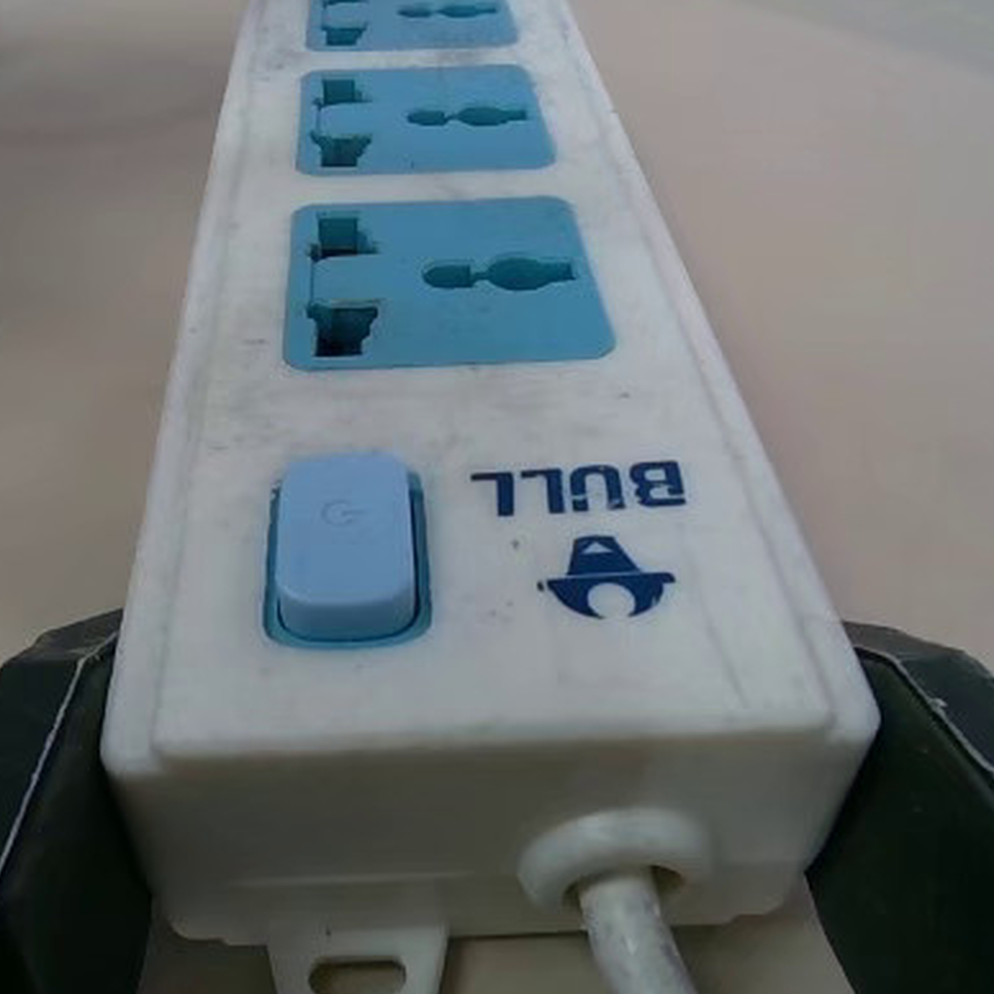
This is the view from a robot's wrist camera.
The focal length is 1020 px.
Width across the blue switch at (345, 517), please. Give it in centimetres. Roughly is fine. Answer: About 1cm across.
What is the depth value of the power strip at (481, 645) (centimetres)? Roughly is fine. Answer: 7cm or so.
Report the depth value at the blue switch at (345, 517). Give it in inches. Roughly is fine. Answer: It's about 3in away.
